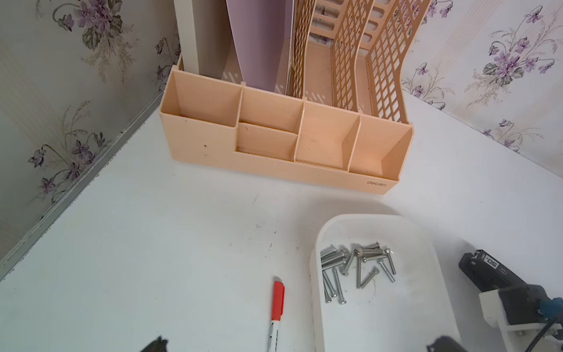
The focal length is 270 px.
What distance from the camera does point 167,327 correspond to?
295mm

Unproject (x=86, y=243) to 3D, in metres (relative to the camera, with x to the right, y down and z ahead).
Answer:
(-0.223, 0.074, 0.326)

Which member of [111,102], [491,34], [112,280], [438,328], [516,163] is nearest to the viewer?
[112,280]

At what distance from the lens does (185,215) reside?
0.360 m

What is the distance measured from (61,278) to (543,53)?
0.777m

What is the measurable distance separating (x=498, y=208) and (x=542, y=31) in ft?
0.948

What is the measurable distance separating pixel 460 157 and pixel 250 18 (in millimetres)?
450

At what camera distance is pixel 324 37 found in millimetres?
589

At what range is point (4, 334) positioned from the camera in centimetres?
27.4

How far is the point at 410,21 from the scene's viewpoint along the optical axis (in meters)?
0.438

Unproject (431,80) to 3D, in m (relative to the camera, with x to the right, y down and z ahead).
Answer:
(0.319, -0.189, 0.563)

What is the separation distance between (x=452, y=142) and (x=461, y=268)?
0.249 m

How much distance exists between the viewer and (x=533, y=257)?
428 mm

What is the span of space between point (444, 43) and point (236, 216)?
1.630 ft

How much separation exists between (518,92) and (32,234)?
0.817m

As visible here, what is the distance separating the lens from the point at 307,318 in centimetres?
32.1

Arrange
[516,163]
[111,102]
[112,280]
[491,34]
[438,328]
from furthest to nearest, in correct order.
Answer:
[516,163]
[491,34]
[111,102]
[438,328]
[112,280]

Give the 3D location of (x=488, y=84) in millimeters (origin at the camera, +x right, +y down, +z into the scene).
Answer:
(416, -171, 521)

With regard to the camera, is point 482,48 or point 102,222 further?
point 482,48

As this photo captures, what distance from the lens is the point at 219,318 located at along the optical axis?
0.307 meters

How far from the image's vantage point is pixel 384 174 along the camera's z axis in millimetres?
433

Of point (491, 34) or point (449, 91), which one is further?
point (449, 91)

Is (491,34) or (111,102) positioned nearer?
(111,102)
